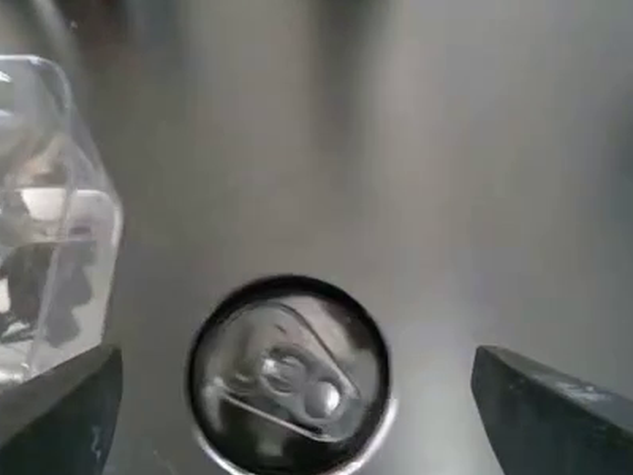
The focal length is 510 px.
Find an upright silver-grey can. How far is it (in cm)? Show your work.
Position in the image: (288, 382)
Opposite edges: (187, 382), (386, 382)
Apparent size = 386 − 187 = 199 px
Actual size ≈ 11.1 cm
Distance = focal length × actual size ÷ apparent size = 510 × 11.1 ÷ 199 = 28.4 cm
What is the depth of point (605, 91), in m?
0.333
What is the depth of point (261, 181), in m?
0.338
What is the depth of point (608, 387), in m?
0.263
